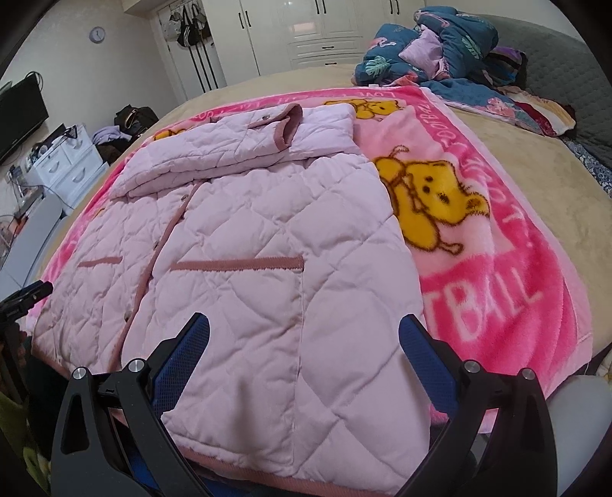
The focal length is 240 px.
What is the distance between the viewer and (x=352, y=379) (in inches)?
4.67

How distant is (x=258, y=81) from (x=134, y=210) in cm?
139.0

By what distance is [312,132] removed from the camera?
32.9 centimetres

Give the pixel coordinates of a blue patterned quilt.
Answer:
(464, 47)

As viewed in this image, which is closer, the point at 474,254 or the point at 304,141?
the point at 474,254

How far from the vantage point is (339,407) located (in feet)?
0.36

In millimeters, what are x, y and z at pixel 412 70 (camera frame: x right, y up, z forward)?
(408, 682, 617)

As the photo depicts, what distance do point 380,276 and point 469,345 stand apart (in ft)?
0.30

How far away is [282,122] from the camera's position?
327 millimetres

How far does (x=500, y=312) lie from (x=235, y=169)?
1.250 feet

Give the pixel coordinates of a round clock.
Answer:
[97, 34]

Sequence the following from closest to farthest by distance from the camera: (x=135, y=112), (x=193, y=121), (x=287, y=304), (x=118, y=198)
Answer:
1. (x=287, y=304)
2. (x=118, y=198)
3. (x=193, y=121)
4. (x=135, y=112)

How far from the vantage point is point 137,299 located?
0.20 m

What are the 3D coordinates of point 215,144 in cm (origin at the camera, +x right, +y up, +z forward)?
(-14.6, 17.6, 33.8)

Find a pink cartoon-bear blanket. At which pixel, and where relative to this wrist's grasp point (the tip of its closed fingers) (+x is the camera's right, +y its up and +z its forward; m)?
(477, 275), offset (0.149, 0.015, 0.032)

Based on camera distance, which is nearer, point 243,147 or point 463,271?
point 463,271

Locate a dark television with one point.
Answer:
(19,118)

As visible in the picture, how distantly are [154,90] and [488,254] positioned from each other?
3573mm

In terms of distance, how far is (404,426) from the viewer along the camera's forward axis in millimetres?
90

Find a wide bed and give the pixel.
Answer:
(497, 161)

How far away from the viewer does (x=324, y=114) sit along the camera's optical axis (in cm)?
36.5

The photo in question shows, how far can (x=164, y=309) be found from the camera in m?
0.19
